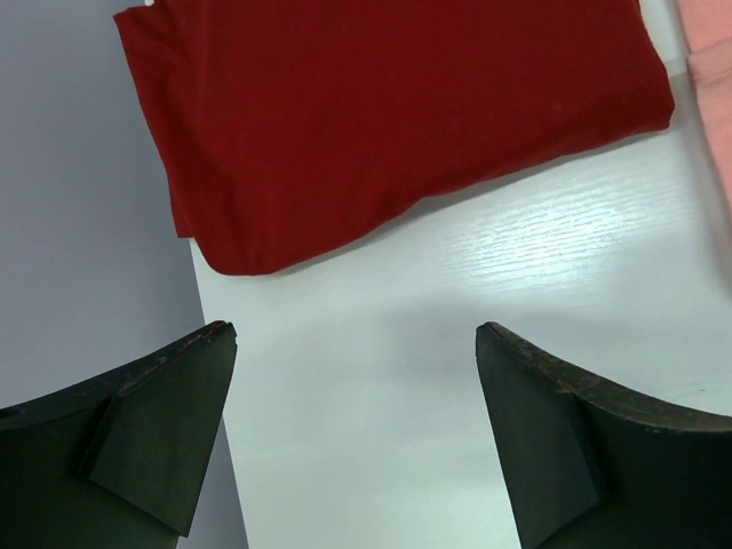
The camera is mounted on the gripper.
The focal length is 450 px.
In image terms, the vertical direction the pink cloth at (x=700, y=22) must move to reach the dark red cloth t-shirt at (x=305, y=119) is down.
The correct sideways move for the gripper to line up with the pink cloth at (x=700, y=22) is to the right.
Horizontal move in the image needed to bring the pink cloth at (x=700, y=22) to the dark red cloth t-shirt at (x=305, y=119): left.
